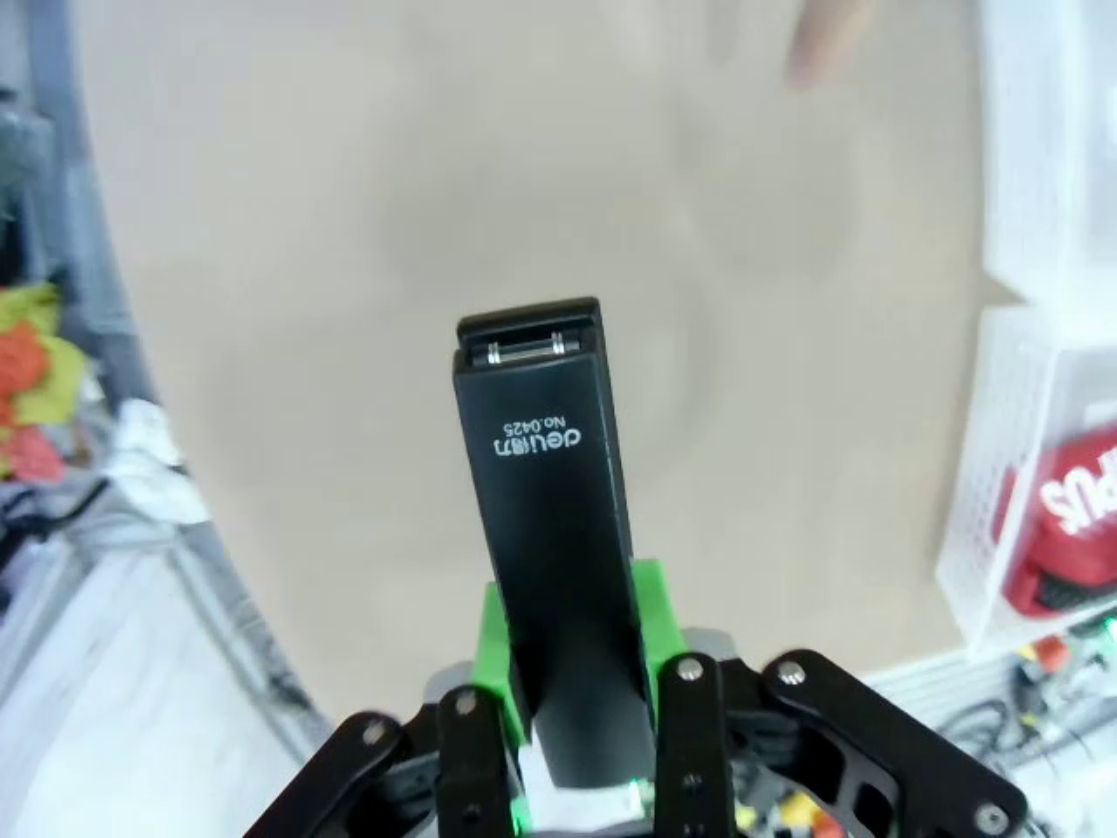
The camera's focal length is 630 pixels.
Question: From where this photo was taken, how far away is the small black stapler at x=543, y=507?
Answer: 11.6 cm.

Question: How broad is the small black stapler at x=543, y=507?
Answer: 2.6 cm.

